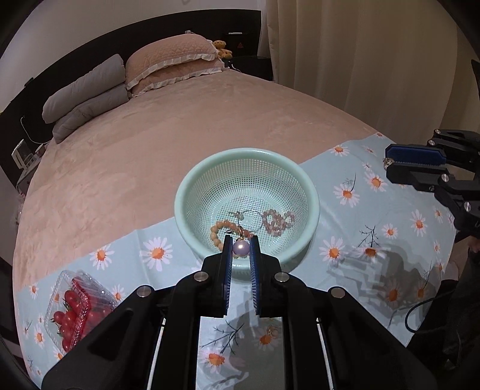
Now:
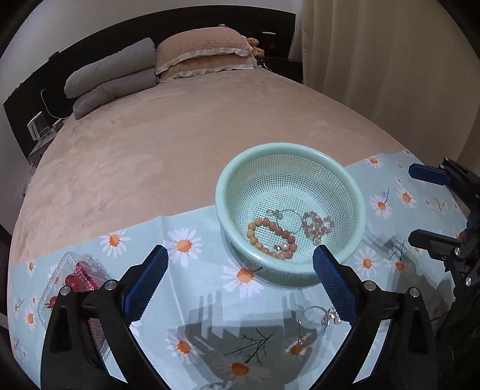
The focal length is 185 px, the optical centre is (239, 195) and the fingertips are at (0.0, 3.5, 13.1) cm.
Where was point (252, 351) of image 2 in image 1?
[225, 342]
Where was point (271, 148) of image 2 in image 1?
[225, 155]
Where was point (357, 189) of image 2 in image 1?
[310, 183]
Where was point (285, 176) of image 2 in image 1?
[244, 179]
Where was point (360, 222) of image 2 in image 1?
[313, 214]
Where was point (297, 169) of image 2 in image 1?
[254, 171]
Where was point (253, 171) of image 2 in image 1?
[212, 178]
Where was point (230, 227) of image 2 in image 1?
[187, 234]
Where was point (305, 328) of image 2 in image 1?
[272, 319]
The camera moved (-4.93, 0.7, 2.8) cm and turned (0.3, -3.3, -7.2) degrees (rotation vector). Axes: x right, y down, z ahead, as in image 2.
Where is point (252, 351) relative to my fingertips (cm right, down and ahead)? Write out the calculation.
In image 1: (225, 342)
Lens distortion: too large to triangulate
Estimated depth ~ 16.6 cm
Right of the camera ~ 1.6 cm
Down from the camera ~ 19.2 cm
Offset = (right, down, depth) - fingertips = (1.6, 19.2, 16.6) - (0.0, 3.5, 13.1) = (1.6, 15.7, 3.5) cm
If I closed now, would that point be between the fingertips? no
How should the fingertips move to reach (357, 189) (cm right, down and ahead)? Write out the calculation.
In image 1: (310, 183)
Lens distortion: too large to triangulate
Estimated depth ~ 23.2 cm
Right of the camera ~ 17.3 cm
Down from the camera ~ -0.8 cm
Offset = (right, down, depth) - fingertips = (17.3, -0.8, 23.2) - (0.0, 3.5, 13.1) = (17.3, -4.3, 10.1) cm
If I closed now, would that point be between the fingertips? no
